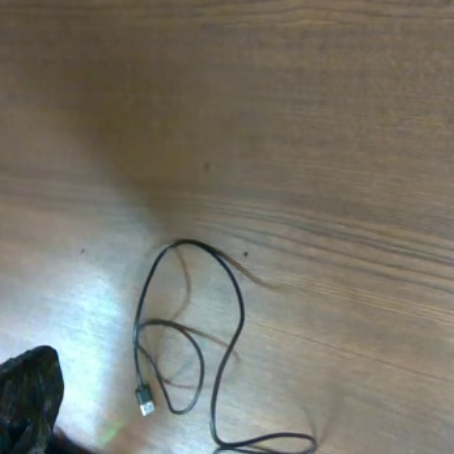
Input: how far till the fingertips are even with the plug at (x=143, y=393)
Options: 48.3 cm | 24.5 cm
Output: 24.5 cm
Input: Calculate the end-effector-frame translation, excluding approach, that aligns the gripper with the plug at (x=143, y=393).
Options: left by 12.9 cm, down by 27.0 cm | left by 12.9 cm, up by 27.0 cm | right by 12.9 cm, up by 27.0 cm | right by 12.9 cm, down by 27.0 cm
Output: left by 12.9 cm, down by 27.0 cm
